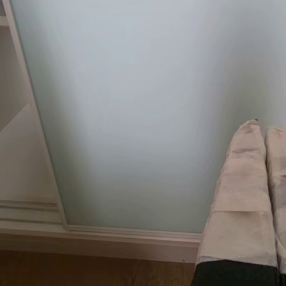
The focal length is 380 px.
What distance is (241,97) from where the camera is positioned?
0.63m

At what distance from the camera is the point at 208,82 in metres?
0.63

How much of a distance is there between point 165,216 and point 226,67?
1.218ft

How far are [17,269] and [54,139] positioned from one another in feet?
1.13

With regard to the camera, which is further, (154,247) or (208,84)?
(154,247)

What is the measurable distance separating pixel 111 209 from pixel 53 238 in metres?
0.17

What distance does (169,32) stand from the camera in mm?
600

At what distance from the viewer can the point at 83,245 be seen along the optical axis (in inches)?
36.04

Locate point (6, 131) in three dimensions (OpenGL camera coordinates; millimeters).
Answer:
(-392, 31, -1232)

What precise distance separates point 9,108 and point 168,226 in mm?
677

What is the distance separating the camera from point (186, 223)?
2.738ft

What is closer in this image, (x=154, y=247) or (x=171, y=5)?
(x=171, y=5)

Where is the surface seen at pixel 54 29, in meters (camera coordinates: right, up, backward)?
(-0.133, 0.180, -0.645)

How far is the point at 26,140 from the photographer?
47.33 inches

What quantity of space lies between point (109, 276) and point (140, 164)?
0.29m

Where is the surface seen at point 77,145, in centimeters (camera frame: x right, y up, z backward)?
(-11.9, -0.4, -76.9)

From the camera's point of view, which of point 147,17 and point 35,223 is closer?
point 147,17

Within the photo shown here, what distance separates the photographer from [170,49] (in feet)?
2.02

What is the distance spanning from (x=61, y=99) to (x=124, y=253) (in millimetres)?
396

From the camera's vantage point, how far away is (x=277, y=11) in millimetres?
539

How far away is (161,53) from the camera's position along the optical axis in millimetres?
624
